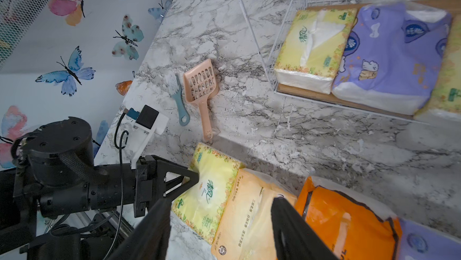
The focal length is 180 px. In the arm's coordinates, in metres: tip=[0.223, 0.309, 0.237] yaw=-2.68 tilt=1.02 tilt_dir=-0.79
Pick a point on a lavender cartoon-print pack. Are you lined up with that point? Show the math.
Lavender cartoon-print pack: at (389, 57)
Spot straight below the gripper: (283, 209)
Error right in the image ≈ 0.170 m
Error up in the image ≈ 0.168 m
Image right, in the arm's axes = (cos(yaw), sin(yaw)) = (cos(-2.68), sin(-2.68)) = (-0.895, -0.445)
Image up, in the arm's axes = (-sin(yaw), cos(yaw)) = (0.445, -0.895)
Move = error right × image right + error up × image up = 0.170 × (-0.895, -0.445) + 0.168 × (0.445, -0.895) = (-0.077, -0.226) m
Goal = tip + move = (0.223, 0.309) + (-0.077, -0.226) = (0.146, 0.083) m
Distance to move = √((-0.077)² + (-0.226)²) = 0.239 m
Lined up (within 0.02 m)? 0.239 ≥ 0.02, so no
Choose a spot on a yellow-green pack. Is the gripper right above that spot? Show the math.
Yellow-green pack: at (314, 47)
Spot straight below the gripper: (283, 209)
Error right in the image ≈ 0.092 m
Error up in the image ≈ 0.212 m
Image right, in the arm's axes = (cos(yaw), sin(yaw)) = (cos(-2.68), sin(-2.68)) = (-0.895, -0.445)
Image up, in the arm's axes = (-sin(yaw), cos(yaw)) = (0.445, -0.895)
Move = error right × image right + error up × image up = 0.092 × (-0.895, -0.445) + 0.212 × (0.445, -0.895) = (0.012, -0.231) m
Goal = tip + move = (0.223, 0.309) + (0.012, -0.231) = (0.235, 0.078) m
Distance to move = √(0.012² + (-0.231)²) = 0.231 m
Lined up (within 0.02 m)? 0.231 ≥ 0.02, so no
